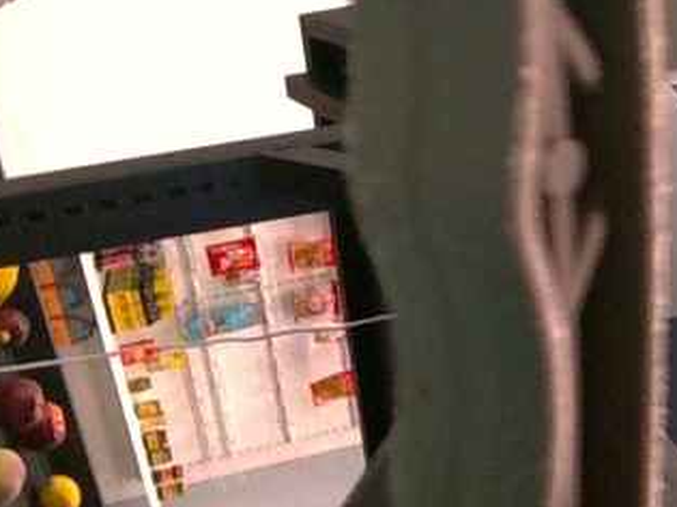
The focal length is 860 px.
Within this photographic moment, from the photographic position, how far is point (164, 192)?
64.8 cm

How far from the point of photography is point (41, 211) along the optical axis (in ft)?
2.099

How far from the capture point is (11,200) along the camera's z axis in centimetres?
63.2

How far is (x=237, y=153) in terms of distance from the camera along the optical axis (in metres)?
0.649
